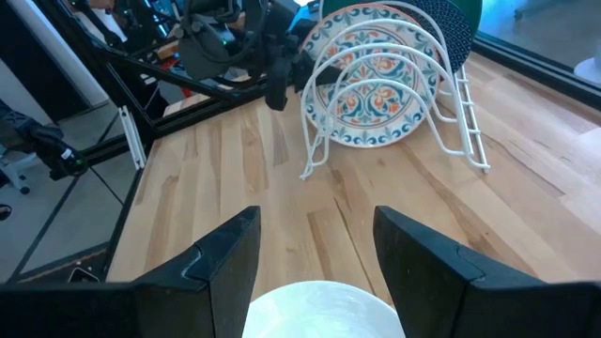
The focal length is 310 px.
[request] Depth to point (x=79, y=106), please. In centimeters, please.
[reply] 382.9 centimeters.
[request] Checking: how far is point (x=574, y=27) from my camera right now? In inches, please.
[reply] 76.9 inches.
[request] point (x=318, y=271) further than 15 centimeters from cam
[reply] Yep.
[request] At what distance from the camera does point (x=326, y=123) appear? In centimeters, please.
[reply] 45.5 centimeters.
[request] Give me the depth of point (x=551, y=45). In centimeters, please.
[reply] 189.8 centimeters.
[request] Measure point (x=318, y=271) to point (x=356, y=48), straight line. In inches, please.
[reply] 11.1 inches.
